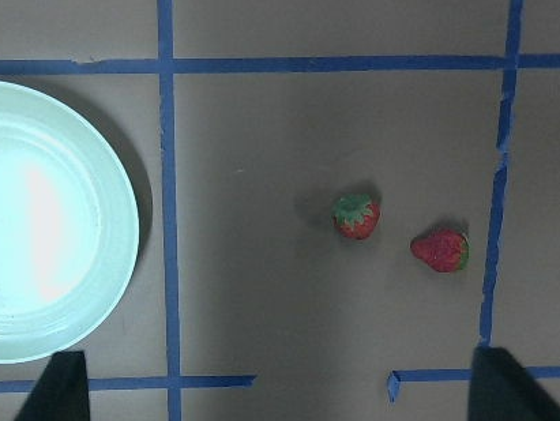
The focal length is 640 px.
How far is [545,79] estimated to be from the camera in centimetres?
45.8

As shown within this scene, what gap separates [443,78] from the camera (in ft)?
1.476

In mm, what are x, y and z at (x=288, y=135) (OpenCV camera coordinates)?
(5, -52, 447)

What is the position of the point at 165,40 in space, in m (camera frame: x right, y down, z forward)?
(-0.077, -0.114, 0.424)

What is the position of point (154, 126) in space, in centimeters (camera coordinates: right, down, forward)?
(-8.7, -5.8, 43.5)

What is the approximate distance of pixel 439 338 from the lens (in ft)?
1.625

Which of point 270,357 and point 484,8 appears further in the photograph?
point 270,357

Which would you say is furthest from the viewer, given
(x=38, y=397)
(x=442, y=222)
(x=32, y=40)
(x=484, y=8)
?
(x=442, y=222)

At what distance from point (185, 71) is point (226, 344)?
0.665 ft

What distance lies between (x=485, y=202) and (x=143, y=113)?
25.3 cm

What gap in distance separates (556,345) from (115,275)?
340mm

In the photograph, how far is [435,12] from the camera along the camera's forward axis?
0.439 metres

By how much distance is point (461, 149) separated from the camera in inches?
18.23

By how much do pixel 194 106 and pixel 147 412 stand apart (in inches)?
9.29

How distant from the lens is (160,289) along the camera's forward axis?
1.519 feet

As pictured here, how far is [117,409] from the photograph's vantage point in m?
0.481

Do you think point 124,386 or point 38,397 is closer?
point 38,397

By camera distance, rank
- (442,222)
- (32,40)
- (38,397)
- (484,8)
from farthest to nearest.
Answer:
(442,222) > (484,8) > (32,40) > (38,397)

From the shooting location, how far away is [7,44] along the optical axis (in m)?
0.413

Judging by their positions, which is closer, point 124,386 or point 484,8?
point 484,8

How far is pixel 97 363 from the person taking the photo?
1.546 ft

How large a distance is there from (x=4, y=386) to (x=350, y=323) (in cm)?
26.6

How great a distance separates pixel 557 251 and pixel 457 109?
0.441ft
